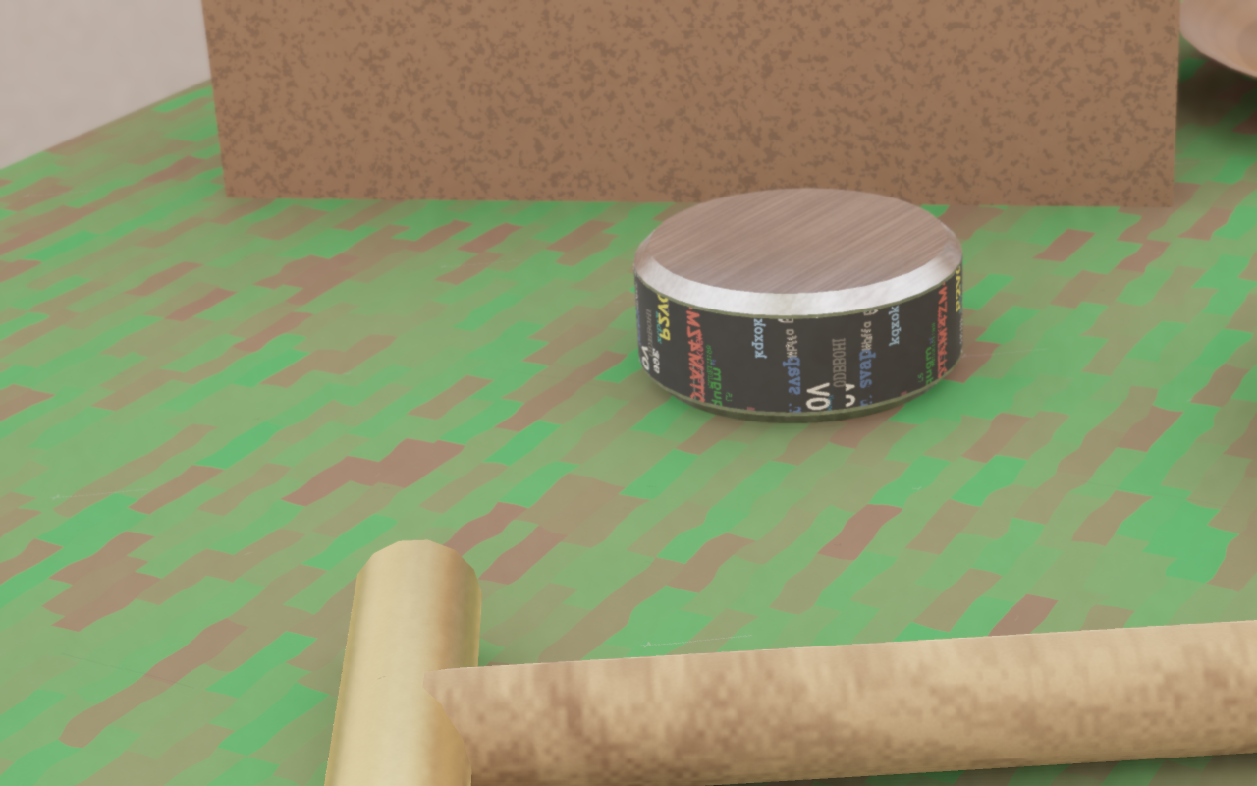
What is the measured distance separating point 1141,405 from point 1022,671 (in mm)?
175

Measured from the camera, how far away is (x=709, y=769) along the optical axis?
0.452m

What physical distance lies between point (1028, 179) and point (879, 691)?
1.062 feet

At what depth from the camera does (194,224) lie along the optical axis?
769mm

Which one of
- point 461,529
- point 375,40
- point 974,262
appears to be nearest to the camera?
point 461,529

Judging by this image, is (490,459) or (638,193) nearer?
(490,459)

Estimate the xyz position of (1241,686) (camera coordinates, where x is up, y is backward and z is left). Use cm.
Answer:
(-5.4, -44.9, -11.3)

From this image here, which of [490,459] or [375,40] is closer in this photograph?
[490,459]

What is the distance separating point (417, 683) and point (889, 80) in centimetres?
34.0

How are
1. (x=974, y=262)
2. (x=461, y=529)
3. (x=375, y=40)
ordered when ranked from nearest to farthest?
(x=461, y=529)
(x=974, y=262)
(x=375, y=40)

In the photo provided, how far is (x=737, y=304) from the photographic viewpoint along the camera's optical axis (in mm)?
598

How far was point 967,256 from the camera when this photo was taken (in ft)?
2.323

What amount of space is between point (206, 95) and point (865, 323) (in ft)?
1.246

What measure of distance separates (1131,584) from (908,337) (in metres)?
0.104

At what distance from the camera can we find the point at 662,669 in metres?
0.454

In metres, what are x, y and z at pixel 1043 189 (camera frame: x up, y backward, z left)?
(0.062, -0.741, -0.126)

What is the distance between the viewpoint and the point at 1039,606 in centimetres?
52.0

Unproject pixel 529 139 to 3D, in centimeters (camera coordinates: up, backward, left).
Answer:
(8.0, -76.4, 3.1)

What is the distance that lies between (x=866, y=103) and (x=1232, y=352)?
0.509ft

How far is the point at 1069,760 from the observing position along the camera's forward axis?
0.456 metres

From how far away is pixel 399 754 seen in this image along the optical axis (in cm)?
43.1

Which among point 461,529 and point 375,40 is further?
point 375,40

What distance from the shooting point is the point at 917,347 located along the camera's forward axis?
1.995 feet
